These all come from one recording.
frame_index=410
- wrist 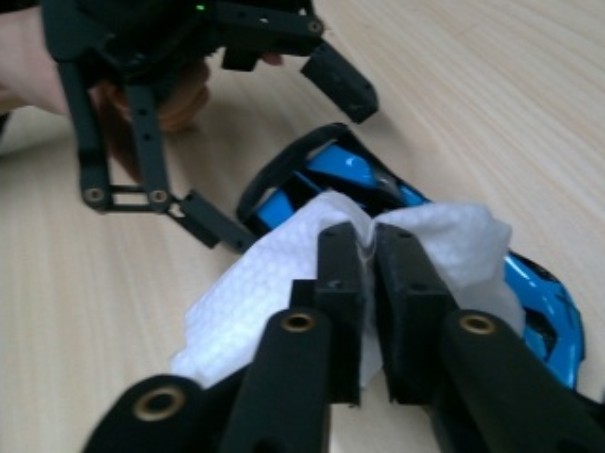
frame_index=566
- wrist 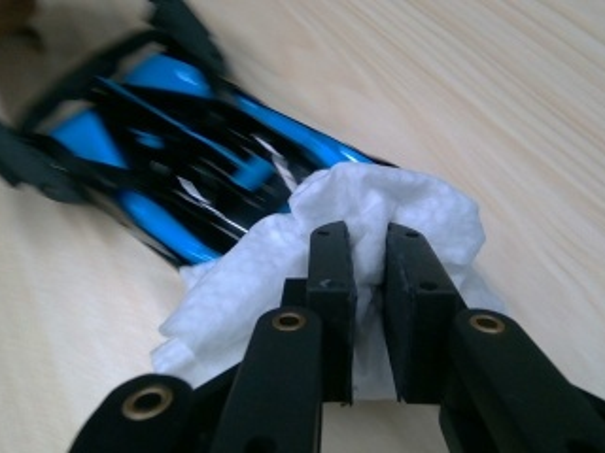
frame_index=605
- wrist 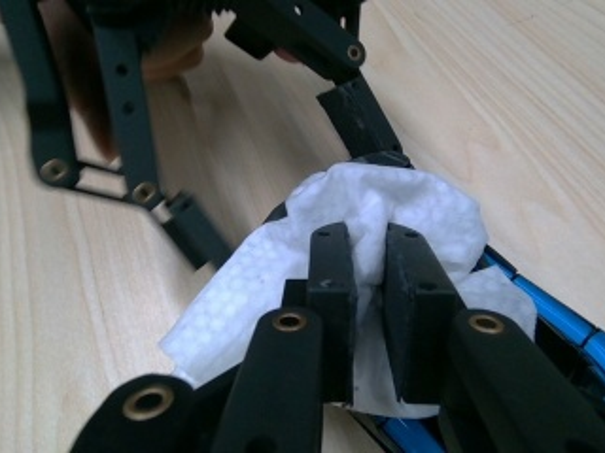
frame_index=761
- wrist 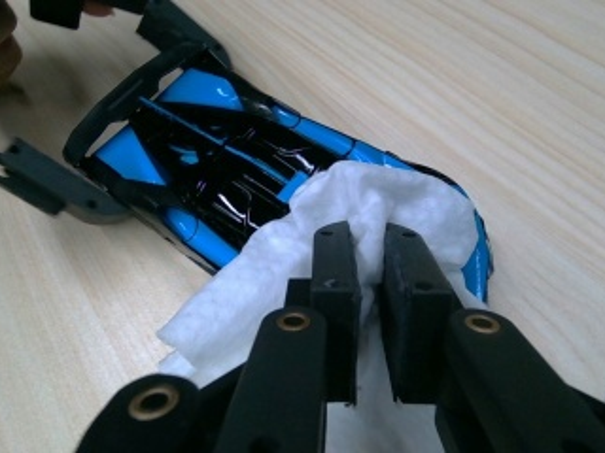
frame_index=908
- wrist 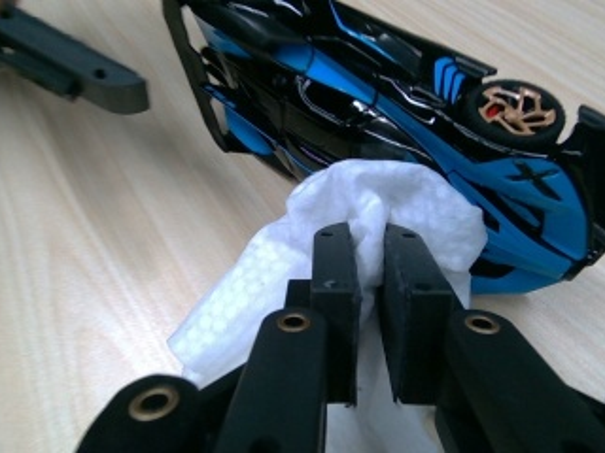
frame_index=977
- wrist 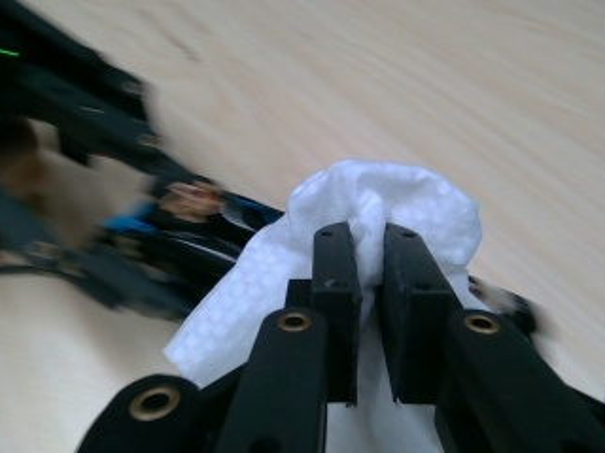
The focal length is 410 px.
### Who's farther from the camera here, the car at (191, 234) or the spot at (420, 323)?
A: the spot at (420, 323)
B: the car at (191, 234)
B

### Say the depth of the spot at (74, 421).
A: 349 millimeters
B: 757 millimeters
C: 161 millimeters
C

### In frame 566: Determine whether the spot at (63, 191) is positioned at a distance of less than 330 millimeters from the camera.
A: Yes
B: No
A

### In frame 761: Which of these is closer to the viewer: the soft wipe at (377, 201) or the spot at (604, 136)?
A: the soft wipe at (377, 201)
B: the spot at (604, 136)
A

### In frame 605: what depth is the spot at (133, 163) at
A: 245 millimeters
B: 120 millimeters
B

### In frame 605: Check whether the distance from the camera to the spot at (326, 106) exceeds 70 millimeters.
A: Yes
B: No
A

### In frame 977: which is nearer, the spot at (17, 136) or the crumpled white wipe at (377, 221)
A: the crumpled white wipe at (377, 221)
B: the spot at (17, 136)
A

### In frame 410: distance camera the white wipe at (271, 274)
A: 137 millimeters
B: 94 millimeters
B

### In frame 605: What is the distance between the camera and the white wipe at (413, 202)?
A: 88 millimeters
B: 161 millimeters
A

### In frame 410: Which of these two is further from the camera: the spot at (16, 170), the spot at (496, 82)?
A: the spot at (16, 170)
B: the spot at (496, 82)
A

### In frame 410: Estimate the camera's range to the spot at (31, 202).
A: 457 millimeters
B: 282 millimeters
B

